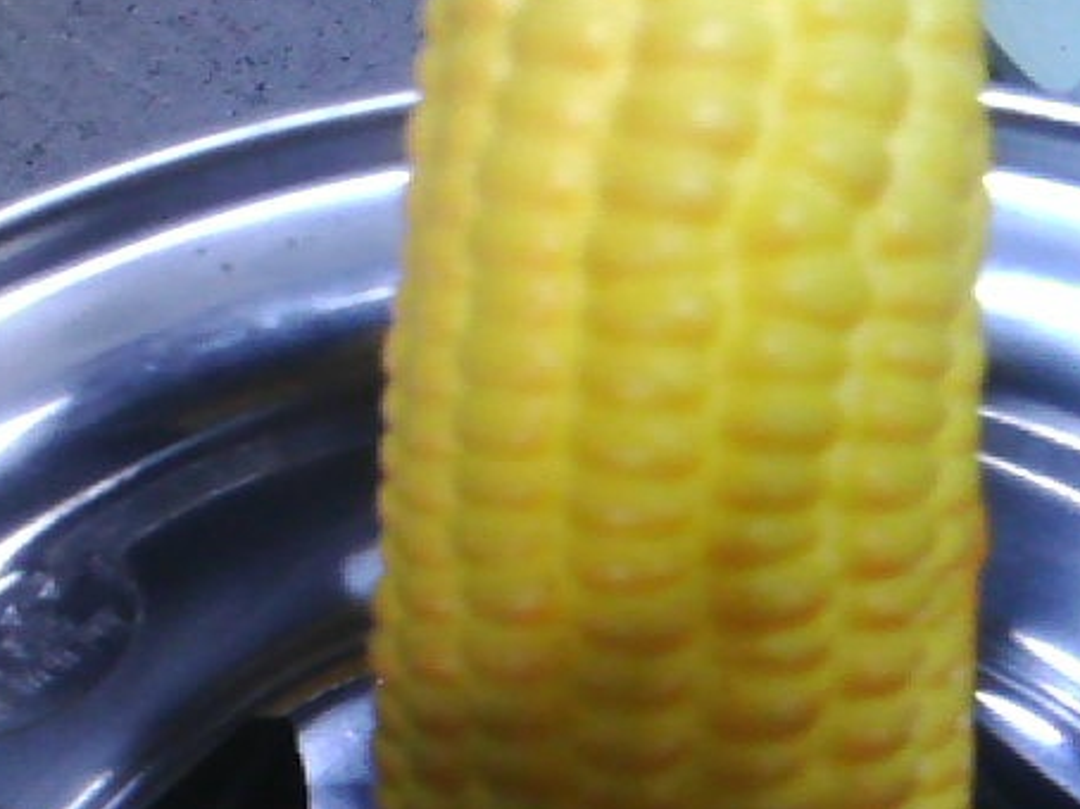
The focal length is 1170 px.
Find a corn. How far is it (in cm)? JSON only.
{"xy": [681, 500], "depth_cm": 7.3}
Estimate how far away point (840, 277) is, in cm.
7.3
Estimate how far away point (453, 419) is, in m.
0.076
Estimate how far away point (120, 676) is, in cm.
13.5
